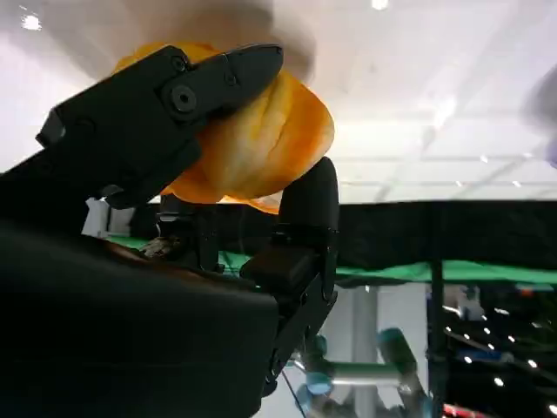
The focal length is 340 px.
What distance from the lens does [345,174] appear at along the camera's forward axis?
32.7 cm

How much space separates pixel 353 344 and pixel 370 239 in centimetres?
86.0

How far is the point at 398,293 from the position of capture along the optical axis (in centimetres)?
154.1

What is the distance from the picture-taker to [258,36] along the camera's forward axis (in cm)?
13.6

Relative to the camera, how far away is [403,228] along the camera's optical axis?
711 millimetres

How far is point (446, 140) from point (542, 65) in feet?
0.299

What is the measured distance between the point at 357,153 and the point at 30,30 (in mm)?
209

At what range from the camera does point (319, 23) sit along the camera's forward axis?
0.127 meters

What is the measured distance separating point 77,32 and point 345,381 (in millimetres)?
1223

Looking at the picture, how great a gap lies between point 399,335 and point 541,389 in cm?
456.3

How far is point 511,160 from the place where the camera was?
0.900 ft

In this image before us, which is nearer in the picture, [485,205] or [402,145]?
[402,145]

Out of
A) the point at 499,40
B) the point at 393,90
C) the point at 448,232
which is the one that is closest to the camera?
the point at 499,40

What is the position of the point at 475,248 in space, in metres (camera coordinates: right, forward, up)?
(0.397, 0.684, -0.074)

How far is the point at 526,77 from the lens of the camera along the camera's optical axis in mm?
152

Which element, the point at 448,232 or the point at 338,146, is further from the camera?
the point at 448,232

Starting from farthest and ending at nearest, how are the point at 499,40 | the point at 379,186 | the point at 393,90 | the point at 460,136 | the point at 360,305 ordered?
the point at 360,305, the point at 379,186, the point at 460,136, the point at 393,90, the point at 499,40

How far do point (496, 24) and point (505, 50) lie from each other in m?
0.018

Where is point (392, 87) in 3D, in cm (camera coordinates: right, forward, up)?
(5.6, 16.7, 6.2)

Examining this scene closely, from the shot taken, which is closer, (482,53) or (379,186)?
(482,53)

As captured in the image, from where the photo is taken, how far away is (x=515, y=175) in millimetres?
321

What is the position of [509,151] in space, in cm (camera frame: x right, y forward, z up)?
(17.1, 25.0, 4.5)

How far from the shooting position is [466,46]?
134 mm
